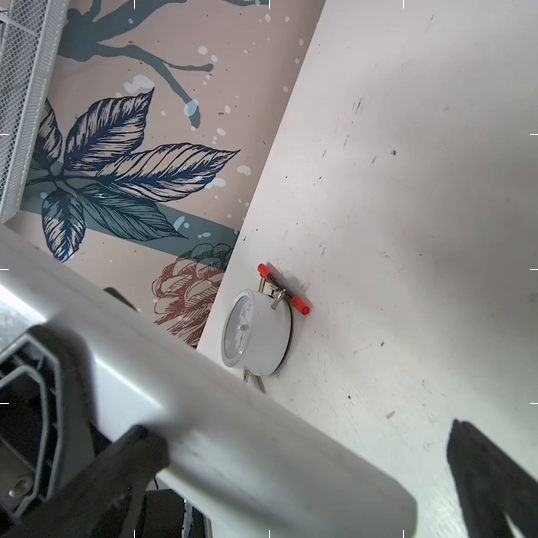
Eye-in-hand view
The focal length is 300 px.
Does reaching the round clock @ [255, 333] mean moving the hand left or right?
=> left
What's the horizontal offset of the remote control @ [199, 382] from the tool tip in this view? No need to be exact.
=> 3 centimeters left
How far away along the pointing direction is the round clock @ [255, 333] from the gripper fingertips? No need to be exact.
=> 18 centimeters
